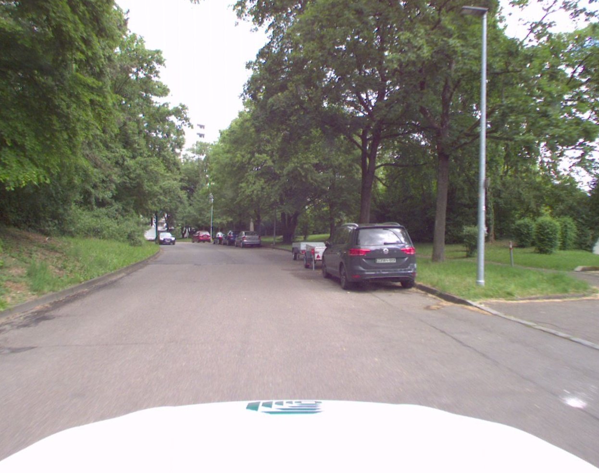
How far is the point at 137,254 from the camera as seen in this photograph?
837 inches

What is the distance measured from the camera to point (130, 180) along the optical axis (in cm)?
3033

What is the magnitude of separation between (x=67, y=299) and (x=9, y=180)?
9.88 ft

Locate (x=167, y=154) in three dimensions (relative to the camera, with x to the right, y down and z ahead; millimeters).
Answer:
(-10278, -6254, 35201)

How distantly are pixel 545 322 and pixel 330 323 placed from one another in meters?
3.19

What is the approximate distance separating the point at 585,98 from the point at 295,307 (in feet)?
33.6

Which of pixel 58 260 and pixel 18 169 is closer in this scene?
pixel 18 169

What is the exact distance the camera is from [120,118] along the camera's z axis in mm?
13567

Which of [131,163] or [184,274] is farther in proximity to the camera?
[131,163]

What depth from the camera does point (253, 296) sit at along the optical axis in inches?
414

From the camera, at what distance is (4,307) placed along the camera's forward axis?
8.16m

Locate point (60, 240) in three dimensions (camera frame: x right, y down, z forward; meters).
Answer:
(-9.34, 0.14, 17.68)

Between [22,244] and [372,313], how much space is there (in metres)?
11.9

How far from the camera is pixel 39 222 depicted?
57.7ft

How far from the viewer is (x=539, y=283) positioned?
1054 cm

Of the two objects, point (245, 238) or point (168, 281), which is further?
point (245, 238)

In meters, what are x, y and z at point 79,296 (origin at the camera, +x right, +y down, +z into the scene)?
(-5.28, 1.41, 10.90)

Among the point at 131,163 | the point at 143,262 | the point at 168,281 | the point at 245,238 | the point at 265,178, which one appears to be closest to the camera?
the point at 168,281

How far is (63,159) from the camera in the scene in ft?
43.5

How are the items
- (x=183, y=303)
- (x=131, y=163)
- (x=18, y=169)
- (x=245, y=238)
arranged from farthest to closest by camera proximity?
(x=245, y=238)
(x=131, y=163)
(x=18, y=169)
(x=183, y=303)

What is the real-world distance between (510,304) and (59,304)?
891 centimetres

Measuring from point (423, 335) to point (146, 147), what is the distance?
3305 centimetres

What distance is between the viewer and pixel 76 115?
11.6 meters
